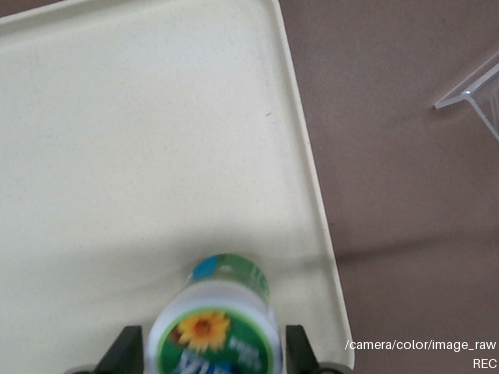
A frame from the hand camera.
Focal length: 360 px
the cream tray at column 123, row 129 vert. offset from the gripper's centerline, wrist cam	9.6 centimetres up
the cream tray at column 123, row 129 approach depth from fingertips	7.7 centimetres
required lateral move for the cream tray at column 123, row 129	Left
